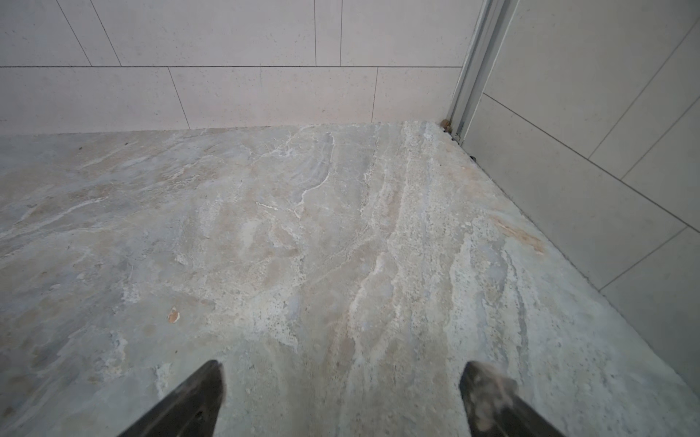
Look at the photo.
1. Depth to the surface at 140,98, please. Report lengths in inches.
The surface at 140,98 sits about 14.5in away.
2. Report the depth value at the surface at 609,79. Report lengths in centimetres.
About 23.0cm from the camera.
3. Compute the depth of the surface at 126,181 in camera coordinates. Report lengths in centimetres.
Its depth is about 28.8cm.
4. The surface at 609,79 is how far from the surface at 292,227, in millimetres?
It comes to 325mm.
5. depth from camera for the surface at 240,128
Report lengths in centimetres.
It's 38.6cm away.
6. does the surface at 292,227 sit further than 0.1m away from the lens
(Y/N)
Y
